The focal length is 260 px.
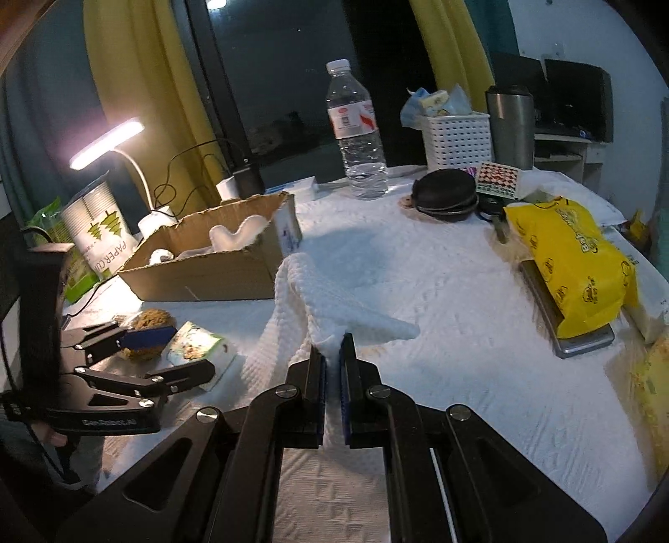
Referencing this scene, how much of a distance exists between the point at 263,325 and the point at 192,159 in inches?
25.08

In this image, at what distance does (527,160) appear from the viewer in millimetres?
308

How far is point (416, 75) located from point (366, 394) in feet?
3.379

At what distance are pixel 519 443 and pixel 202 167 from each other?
83.5 cm

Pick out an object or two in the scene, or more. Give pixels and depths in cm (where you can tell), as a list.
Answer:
- table [460, 376]: 14.2 cm
- white waffle-weave towel [335, 301]

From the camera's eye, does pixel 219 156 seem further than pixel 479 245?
Yes

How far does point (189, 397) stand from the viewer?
17.7 centimetres

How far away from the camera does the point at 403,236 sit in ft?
0.931

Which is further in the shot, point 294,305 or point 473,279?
point 473,279

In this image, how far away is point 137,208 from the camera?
0.616 m

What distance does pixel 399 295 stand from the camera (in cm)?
21.4

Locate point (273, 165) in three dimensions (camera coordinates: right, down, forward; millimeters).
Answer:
(-204, -382, 842)

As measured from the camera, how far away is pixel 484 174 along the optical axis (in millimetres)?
285

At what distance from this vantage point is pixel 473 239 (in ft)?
0.804

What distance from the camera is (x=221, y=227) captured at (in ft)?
0.825

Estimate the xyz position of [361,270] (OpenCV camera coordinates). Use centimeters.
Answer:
(3.0, -0.2, 25.4)

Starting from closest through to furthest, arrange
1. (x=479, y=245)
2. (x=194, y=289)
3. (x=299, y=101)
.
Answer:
(x=479, y=245)
(x=194, y=289)
(x=299, y=101)

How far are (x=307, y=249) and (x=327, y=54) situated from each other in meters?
0.794
